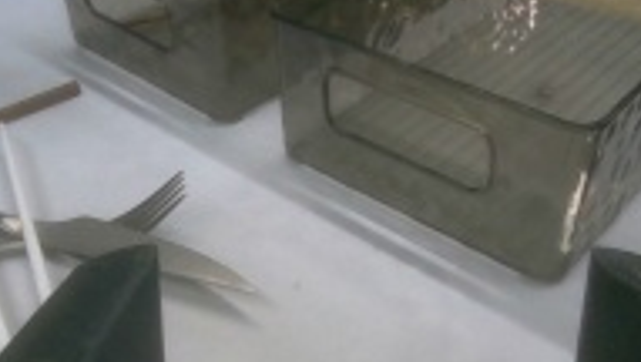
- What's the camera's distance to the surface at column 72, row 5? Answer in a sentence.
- The range from the camera to the surface at column 72, row 5 is 45.1 centimetres.
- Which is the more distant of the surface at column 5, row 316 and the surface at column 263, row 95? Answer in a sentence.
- Comparing the surface at column 5, row 316 with the surface at column 263, row 95, the object at greater depth is the surface at column 263, row 95.
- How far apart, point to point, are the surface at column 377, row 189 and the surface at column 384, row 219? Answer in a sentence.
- Going straight from the surface at column 377, row 189 to the surface at column 384, row 219 covers 1.4 centimetres.
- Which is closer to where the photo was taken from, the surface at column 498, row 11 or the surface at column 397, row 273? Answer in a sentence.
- Of the two, the surface at column 498, row 11 and the surface at column 397, row 273, the one nearest the camera is the surface at column 397, row 273.
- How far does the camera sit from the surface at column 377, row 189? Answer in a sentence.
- Looking through the camera, the surface at column 377, row 189 is about 33.1 centimetres away.
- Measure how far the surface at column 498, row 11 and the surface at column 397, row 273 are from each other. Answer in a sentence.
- The direct distance between the surface at column 498, row 11 and the surface at column 397, row 273 works out to 24.7 centimetres.
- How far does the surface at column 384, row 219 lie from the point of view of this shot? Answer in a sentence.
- The distance between the lens and the surface at column 384, row 219 is 32.9 centimetres.
